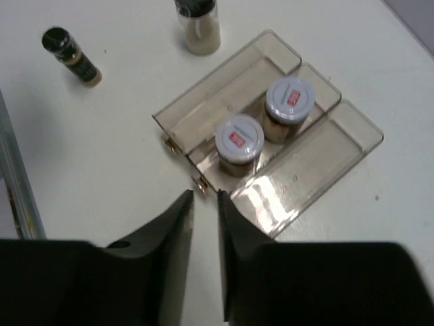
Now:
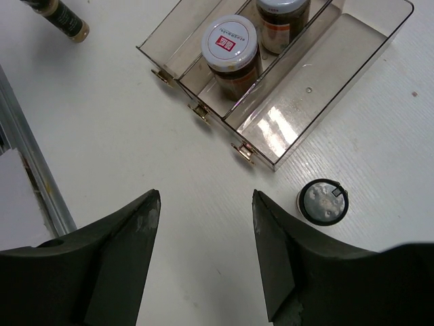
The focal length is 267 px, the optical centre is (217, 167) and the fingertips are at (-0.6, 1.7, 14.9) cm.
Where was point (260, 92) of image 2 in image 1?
[255, 173]
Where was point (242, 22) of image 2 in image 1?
[253, 124]
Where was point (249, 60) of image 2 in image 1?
[254, 156]
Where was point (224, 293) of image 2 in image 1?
out of view
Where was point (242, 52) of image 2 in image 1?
[250, 150]
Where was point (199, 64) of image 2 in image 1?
[207, 142]
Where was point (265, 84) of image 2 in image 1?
[261, 169]
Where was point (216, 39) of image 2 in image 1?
[229, 134]
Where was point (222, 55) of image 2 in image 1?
[233, 149]
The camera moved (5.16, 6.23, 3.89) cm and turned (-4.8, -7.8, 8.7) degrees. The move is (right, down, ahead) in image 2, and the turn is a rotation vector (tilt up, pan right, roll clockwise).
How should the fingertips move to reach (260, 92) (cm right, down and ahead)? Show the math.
In image 1: (255, 173)
Lens distortion: small
Corrected for the turn = (255, 173) rotated by (4.8, 7.8, -8.7) degrees = (292, 142)
Parallax in y = 142 − 92 = 50 px
Pixels from centre = 142 − 167 = -25 px
Depth = (focal length × move down − pixels from centre × move ahead) / parallax = (267 × 6.23 − (-25) × 3.89) / 50 = (1663.41 − (-97.25)) / 50 = 1760.66 / 50 = 35.2 cm
Right of the camera = (x − centre x) × depth / focal length = (260 − 217) × 35.2 / 267 = 5.7 cm
Down from the camera = (y − centre y) × depth / focal length = (92 − 167) × 35.2 / 267 = -9.9 cm
From the fingertips = (right, down, depth) − fingertips = (5.7, -9.9, 35.2) − (-0.6, 1.7, 14.9) = (6.3, -11.6, 20.3) cm
Would closing now pinch that exact spot? no
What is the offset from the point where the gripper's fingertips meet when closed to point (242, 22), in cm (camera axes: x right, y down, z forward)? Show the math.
In image 1: (253, 124)
Lens distortion: small
Corrected for the turn = (253, 124) rotated by (4.8, 7.8, -8.7) degrees = (283, 91)
Parallax in y = 91 − 22 = 69 px
Pixels from centre = 91 − 167 = -76 px
Depth = (focal length × move down − pixels from centre × move ahead) / parallax = (267 × 6.23 − (-76) × 3.89) / 69 = (1663.41 − (-295.64)) / 69 = 1959.05 / 69 = 28.4 cm
Right of the camera ≈ 2.7 cm
Down from the camera ≈ -15.6 cm
From the fingertips = (right, down, depth) − fingertips = (2.7, -15.6, 28.4) − (-0.6, 1.7, 14.9) = (3.3, -17.3, 13.5) cm
Would closing now pinch that exact spot? no
